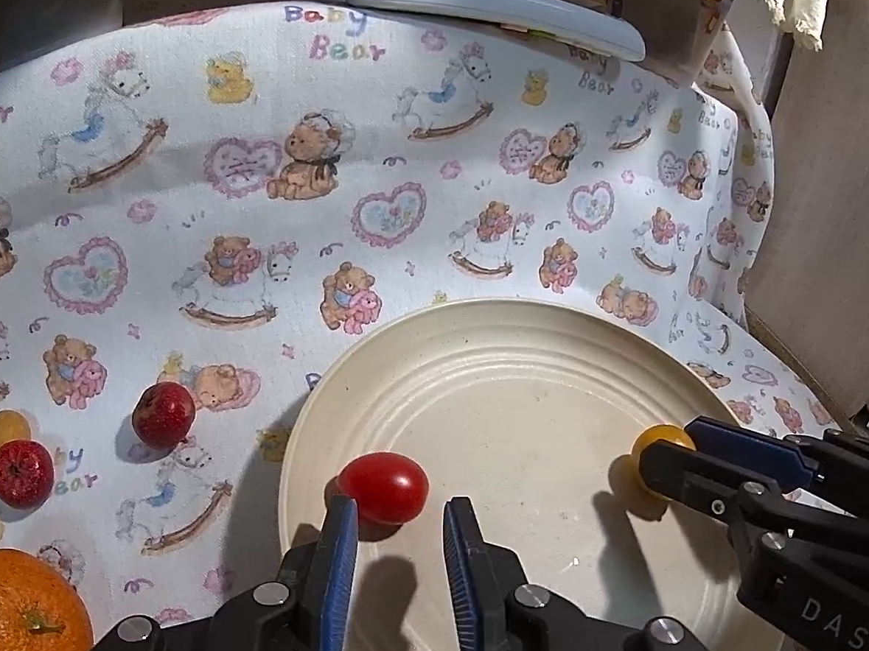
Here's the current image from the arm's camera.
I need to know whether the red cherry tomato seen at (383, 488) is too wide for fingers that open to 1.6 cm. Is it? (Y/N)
Y.
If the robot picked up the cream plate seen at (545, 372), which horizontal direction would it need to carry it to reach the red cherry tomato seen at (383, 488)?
Left.
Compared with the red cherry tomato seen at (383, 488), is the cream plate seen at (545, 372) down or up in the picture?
Up.
